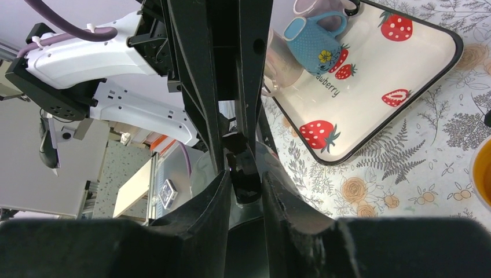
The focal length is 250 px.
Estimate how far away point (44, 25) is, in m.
0.352
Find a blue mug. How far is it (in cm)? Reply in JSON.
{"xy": [314, 46], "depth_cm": 46.5}
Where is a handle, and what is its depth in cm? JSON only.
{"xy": [331, 14], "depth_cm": 47.7}
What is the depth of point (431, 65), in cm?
35.9
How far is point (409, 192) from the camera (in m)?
0.331
